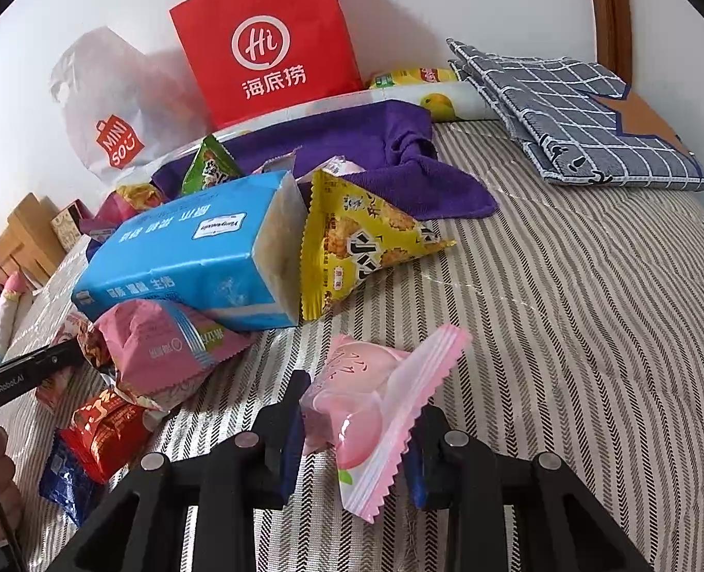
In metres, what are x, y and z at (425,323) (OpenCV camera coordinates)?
(0.036, 0.018, 0.152)

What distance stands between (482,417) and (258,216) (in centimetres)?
13.4

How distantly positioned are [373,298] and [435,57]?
47.5cm

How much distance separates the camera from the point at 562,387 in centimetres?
11.0

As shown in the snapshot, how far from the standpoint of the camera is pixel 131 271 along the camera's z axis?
0.143m

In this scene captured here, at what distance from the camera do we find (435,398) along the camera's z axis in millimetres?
123

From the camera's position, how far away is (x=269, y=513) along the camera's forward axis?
3.92 inches

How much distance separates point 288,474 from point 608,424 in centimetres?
12.7

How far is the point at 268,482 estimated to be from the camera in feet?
0.202

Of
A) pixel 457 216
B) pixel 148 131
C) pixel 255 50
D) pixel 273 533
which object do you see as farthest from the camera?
pixel 148 131

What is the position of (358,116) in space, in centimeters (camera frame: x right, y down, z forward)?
(0.8, -20.4, 34.2)

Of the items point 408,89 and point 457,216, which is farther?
point 408,89

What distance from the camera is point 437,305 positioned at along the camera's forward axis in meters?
0.159

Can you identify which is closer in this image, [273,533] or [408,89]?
[273,533]

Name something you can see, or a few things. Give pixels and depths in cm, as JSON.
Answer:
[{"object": "pink peach packet", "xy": [370, 404], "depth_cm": 9.4}, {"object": "striped bed", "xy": [587, 328], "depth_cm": 12.6}]

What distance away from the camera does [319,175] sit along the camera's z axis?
0.424 ft

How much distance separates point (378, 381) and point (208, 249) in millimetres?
95

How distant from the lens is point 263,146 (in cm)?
36.9
